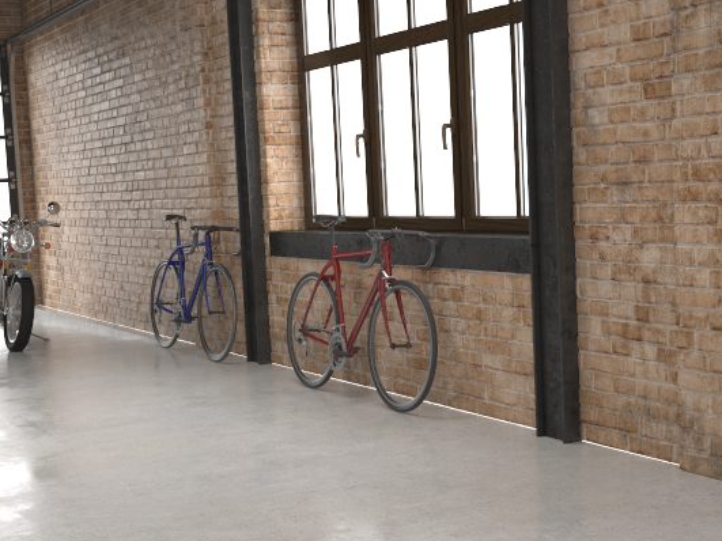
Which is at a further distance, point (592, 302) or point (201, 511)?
point (592, 302)

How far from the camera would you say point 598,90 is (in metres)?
5.12

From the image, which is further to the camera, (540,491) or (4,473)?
(4,473)

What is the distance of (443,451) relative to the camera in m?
5.33

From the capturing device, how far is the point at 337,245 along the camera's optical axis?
735 centimetres

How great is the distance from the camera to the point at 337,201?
7900 mm

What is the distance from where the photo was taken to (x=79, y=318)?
12.2 m

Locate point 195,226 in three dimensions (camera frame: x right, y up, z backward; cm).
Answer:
(-116, 31, -858)

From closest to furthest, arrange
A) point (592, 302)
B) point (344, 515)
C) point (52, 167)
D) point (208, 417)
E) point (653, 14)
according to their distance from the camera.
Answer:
point (344, 515)
point (653, 14)
point (592, 302)
point (208, 417)
point (52, 167)

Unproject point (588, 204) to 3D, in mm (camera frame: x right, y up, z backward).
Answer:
(998, 290, -5246)

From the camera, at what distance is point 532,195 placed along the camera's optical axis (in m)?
5.46

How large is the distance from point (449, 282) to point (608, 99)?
156cm

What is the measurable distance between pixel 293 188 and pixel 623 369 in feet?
12.1

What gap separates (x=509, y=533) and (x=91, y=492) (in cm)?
184

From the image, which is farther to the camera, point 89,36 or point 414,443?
point 89,36

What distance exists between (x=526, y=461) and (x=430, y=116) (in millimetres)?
2468

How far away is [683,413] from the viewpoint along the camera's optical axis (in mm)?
4713

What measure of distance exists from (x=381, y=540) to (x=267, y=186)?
4495 mm

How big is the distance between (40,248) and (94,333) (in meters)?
2.91

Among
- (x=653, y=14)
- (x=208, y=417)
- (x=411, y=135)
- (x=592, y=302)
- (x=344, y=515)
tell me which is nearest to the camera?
(x=344, y=515)

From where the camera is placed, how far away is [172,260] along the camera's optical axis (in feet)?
32.9

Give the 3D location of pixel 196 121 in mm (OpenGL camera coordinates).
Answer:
(-1223, 1111, -9149)

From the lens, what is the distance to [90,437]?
6121 millimetres
